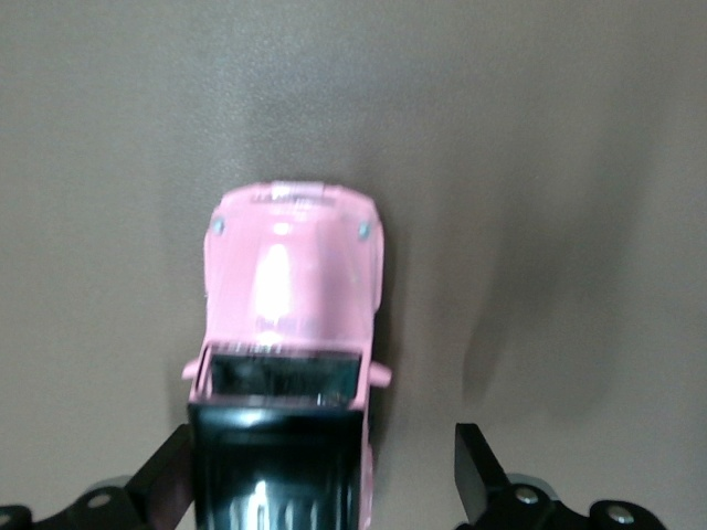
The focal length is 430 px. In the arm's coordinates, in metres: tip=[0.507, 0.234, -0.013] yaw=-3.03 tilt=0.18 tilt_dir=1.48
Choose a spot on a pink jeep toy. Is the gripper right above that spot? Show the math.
Pink jeep toy: at (283, 372)
Going straight down, the gripper lands at: (330, 431)
Error right in the picture ≈ -0.008 m
Error up in the picture ≈ 0.042 m
Picture right, in the arm's axes = (cos(yaw), sin(yaw)) = (cos(-3.03), sin(-3.03)) = (-0.994, -0.111)
Picture up, in the arm's axes = (-sin(yaw), cos(yaw)) = (0.111, -0.994)
Move = error right × picture right + error up × picture up = -0.008 × (-0.994, -0.111) + 0.042 × (0.111, -0.994) = (0.013, -0.041) m
Target = tip + move = (0.507, 0.234) + (0.013, -0.041) = (0.520, 0.193) m
Distance to move = √(0.013² + (-0.041)²) = 0.043 m
Lined up (within 0.02 m)? 0.043 ≥ 0.02, so no
